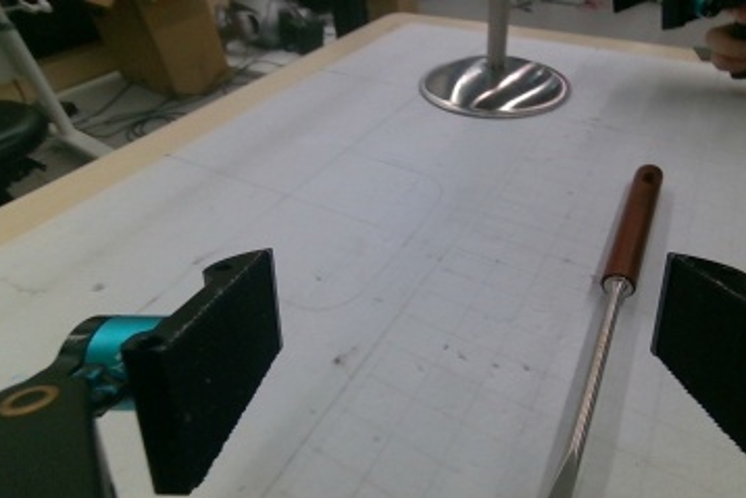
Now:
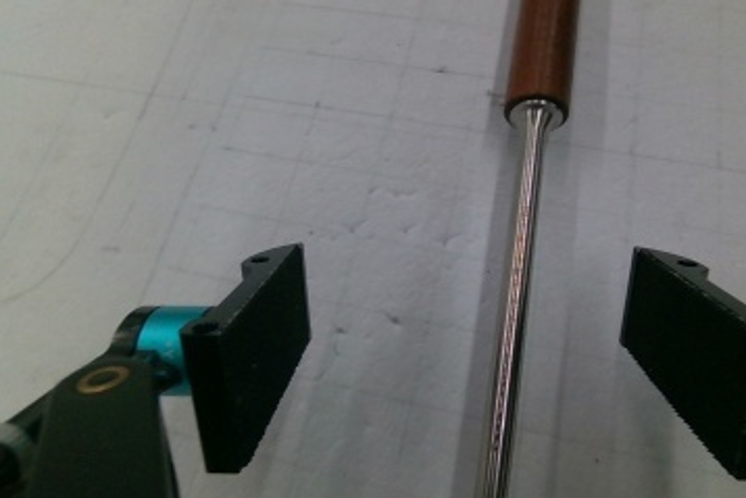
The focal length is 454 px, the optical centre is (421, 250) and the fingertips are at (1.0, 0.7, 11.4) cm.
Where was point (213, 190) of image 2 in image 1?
[436, 286]
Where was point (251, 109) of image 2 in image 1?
[461, 255]
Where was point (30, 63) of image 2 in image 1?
[352, 211]
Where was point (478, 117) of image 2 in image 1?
[584, 286]
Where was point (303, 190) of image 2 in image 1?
[484, 297]
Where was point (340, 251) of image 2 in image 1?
[501, 329]
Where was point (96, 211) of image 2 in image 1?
[373, 281]
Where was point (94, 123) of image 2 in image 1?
[378, 243]
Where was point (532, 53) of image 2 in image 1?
[620, 252]
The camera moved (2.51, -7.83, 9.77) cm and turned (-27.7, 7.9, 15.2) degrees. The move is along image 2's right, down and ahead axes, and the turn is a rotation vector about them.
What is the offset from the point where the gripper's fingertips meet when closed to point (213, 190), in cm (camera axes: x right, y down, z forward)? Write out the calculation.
Match in image 1: (436, 286)
Lens distortion: small
Without the rotation = (436, 286) rotated by (27.7, -7.9, -15.2) degrees = (350, 61)
Shift in x = 350 - 213 = 137 px
Pixels from centre = 350 - 421 = -71 px
Depth = (focal length * move right - pixels from centre * move ahead) / shift = (454 * 2.51 - (-71) * 9.77) / 137 = (1139.54 - (-693.67)) / 137 = 1833.21 / 137 = 13.4 cm
Right of the camera = (x - centre x) * depth / focal length = (213 - 421) * 13.4 / 454 = -6.1 cm
Down from the camera = (y - centre y) * depth / focal length = (190 - 250) * 13.4 / 454 = -1.8 cm
From the fingertips = (right, down, depth) - fingertips = (-6.1, -1.8, 13.4) - (1.0, 0.7, 11.4) = (-7.1, -2.5, 2.0) cm
Between the fingers? no
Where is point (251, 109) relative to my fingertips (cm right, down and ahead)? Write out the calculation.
Match in image 1: (461, 255)
Lens distortion: small
Without the rotation = (461, 255) rotated by (27.7, -7.9, -15.2) degrees = (367, 17)
Shift in x = 367 - 251 = 116 px
Pixels from centre = 367 - 421 = -54 px
Depth = (focal length * move right - pixels from centre * move ahead) / shift = (454 * 2.51 - (-54) * 9.77) / 116 = (1139.54 - (-527.58)) / 116 = 1667.12 / 116 = 14.4 cm
Right of the camera = (x - centre x) * depth / focal length = (251 - 421) * 14.4 / 454 = -5.4 cm
Down from the camera = (y - centre y) * depth / focal length = (109 - 250) * 14.4 / 454 = -4.5 cm
From the fingertips = (right, down, depth) - fingertips = (-5.4, -4.5, 14.4) - (1.0, 0.7, 11.4) = (-6.4, -5.2, 3.0) cm
Between the fingers? no
